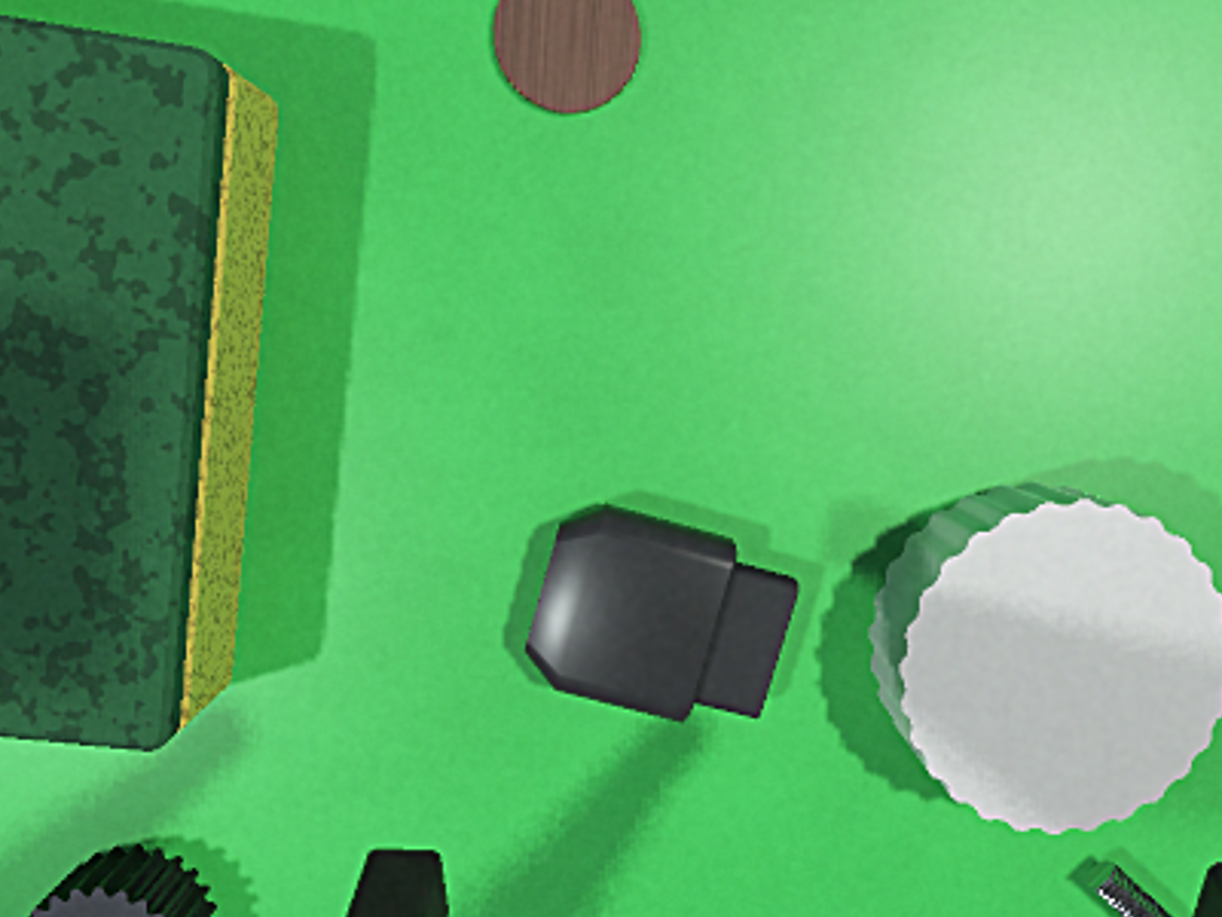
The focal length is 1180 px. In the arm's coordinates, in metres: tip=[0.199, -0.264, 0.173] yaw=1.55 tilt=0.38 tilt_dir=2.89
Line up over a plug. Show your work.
Plug: pixel (658, 615)
Where the gripper would land: (728, 643)
Gap right in the picture ~ -0.011 m
Gap up in the picture ~ 0.005 m
Picture right, in the arm's axes = (cos(yaw), sin(yaw)) = (cos(1.55), sin(1.55)) = (0.021, 1.000)
Picture up, in the arm's axes = (-sin(yaw), cos(yaw)) = (-1.000, 0.021)
Move = gap right * picture right + gap up * picture up = -0.011 * (0.021, 1.000) + 0.005 * (-1.000, 0.021) = (-0.005, -0.011) m
New position = tip + move = (0.199, -0.264) + (-0.005, -0.011) = (0.194, -0.275) m
Distance to move = sqrt((-0.005)**2 + (-0.011)**2) = 0.012 m
Lined up already (within 0.02 m)? 0.012 < 0.02, so yes
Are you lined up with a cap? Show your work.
Cap: pixel (1052, 655)
Where the gripper would land: (728, 643)
Gap right in the picture ~ 0.047 m
Gap up in the picture ~ 0.000 m
Picture right, in the arm's axes = (cos(yaw), sin(yaw)) = (cos(1.55), sin(1.55)) = (0.021, 1.000)
Picture up, in the arm's axes = (-sin(yaw), cos(yaw)) = (-1.000, 0.021)
Move = gap right * picture right + gap up * picture up = 0.047 * (0.021, 1.000) + 0.000 * (-1.000, 0.021) = (0.001, 0.047) m
New position = tip + move = (0.199, -0.264) + (0.001, 0.047) = (0.200, -0.217) m
Distance to move = sqrt(0.001**2 + 0.047**2) = 0.047 m
Lined up (within 0.02 m)? 0.047 >= 0.02, so no
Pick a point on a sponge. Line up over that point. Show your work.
Sponge: pixel (56, 374)
Where the gripper would land: (728, 643)
Gap right in the picture ~ -0.087 m
Gap up in the picture ~ 0.040 m
Picture right, in the arm's axes = (cos(yaw), sin(yaw)) = (cos(1.55), sin(1.55)) = (0.021, 1.000)
Picture up, in the arm's axes = (-sin(yaw), cos(yaw)) = (-1.000, 0.021)
Move = gap right * picture right + gap up * picture up = -0.087 * (0.021, 1.000) + 0.040 * (-1.000, 0.021) = (-0.042, -0.086) m
New position = tip + move = (0.199, -0.264) + (-0.042, -0.086) = (0.157, -0.350) m
Distance to move = sqrt((-0.042)**2 + (-0.086)**2) = 0.096 m
Lined up already (within 0.02 m)? 0.096 >= 0.02, so no
